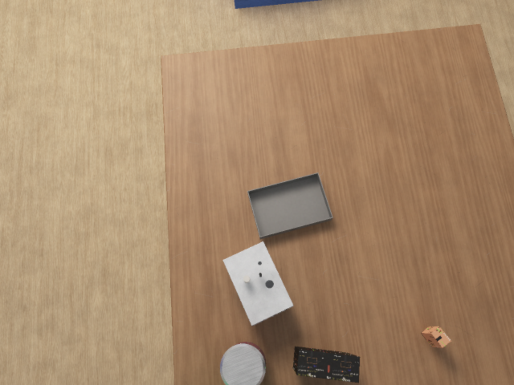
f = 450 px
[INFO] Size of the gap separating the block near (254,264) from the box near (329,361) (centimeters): 6.5
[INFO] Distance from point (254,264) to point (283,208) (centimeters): 15.0
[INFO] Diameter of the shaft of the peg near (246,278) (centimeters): 1.1
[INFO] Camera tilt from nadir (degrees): 17
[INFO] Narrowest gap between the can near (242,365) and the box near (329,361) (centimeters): 4.9
